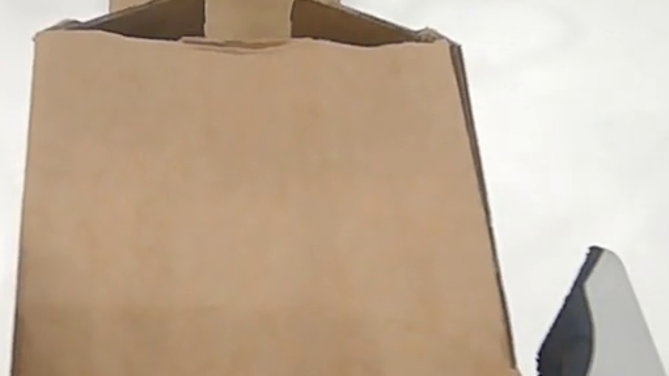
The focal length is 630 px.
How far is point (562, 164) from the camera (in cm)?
21.2
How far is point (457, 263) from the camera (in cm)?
10.7
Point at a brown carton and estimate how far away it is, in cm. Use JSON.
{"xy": [262, 265], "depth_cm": 10.1}
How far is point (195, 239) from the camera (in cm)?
10.2
